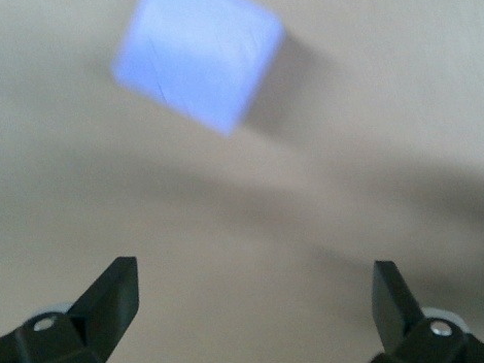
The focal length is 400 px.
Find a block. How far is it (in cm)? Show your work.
Pixel: (199, 47)
Opposite edges: (133, 17), (261, 79)
Span in pixels = sqrt((261 - 133)**2 + (79 - 17)**2) = 142 px
True span ~ 6.5 cm
Depth = focal length * true span / span in pixels = 400 * 6.5 / 142 = 18.3 cm
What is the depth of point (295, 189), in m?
0.254
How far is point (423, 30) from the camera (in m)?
0.234
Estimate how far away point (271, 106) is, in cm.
24.6
